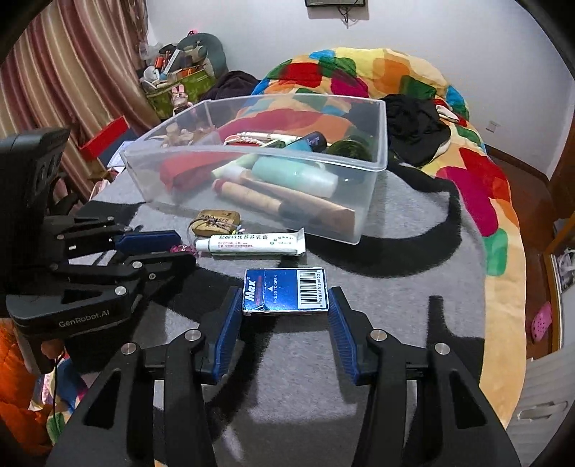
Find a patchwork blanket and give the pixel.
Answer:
(478, 172)

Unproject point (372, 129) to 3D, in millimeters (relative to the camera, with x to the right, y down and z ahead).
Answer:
(105, -128, 222)

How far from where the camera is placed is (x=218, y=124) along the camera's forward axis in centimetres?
30.0

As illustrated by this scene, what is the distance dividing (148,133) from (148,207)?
91mm

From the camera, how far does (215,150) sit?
14.1cm

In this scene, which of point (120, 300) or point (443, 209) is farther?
point (443, 209)

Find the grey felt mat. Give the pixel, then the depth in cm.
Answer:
[413,251], 15.2 cm

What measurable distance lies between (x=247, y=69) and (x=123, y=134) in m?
1.165

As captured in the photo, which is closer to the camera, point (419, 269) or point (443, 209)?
point (419, 269)

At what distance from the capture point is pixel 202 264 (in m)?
0.167

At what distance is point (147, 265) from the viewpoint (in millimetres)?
130

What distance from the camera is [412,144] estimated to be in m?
0.460

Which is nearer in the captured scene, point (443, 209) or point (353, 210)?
point (353, 210)

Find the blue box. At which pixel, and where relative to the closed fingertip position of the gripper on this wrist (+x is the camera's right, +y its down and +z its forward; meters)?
(284, 291), offset (0.000, -0.008, -0.009)

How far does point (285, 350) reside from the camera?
0.396 ft

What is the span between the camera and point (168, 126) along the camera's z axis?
0.763 ft

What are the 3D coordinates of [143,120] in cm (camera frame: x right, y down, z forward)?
(-117.4, -99.4, 141.2)

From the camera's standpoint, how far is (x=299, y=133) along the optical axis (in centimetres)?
26.5

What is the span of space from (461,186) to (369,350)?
44.8cm

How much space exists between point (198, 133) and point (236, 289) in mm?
270
